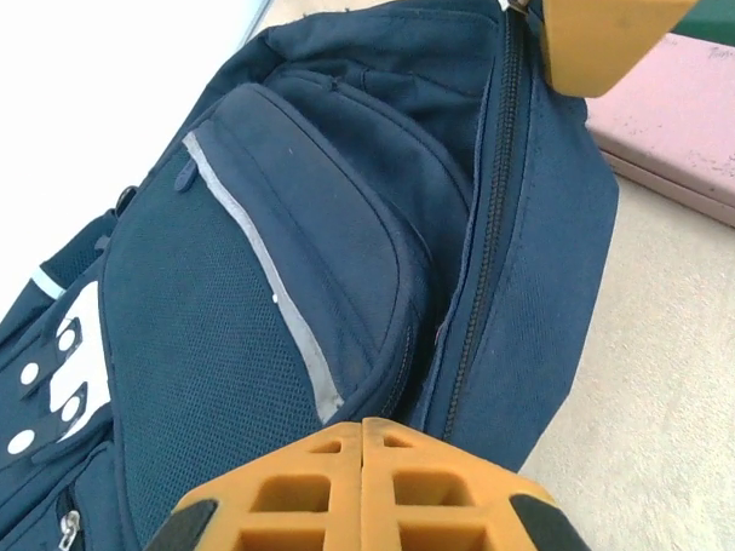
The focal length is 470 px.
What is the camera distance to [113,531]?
19.9 cm

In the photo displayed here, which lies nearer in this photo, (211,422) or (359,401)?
(359,401)

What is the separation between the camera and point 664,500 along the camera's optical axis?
180 millimetres

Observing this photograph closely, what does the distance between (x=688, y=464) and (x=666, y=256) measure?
0.09 meters

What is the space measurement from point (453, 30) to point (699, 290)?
155 mm

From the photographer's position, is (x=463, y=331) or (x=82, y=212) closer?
(x=463, y=331)

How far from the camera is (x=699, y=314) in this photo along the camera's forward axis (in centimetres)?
20.5

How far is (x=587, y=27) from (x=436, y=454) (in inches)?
4.45

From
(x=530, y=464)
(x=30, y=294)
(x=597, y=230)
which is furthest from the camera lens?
(x=30, y=294)

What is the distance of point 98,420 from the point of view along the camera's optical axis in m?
0.23

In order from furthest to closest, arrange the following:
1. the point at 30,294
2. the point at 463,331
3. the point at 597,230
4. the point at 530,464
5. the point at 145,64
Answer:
the point at 145,64
the point at 30,294
the point at 530,464
the point at 597,230
the point at 463,331

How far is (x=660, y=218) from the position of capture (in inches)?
9.15

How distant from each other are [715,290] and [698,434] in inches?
2.50

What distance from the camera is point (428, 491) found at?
7.4 cm

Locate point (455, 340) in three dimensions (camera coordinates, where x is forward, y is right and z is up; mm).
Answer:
(116, 22, -16)

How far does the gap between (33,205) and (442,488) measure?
1.583 ft

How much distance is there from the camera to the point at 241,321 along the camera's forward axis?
0.586 feet

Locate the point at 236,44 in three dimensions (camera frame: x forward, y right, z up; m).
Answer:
(0.632, -0.178, 0.315)

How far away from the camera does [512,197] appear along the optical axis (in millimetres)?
127

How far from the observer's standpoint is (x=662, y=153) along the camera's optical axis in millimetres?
221

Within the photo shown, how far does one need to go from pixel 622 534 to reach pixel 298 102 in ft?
0.75

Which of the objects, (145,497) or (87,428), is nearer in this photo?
(145,497)

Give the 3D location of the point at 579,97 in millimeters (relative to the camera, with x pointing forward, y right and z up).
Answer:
(151, 68, 57)
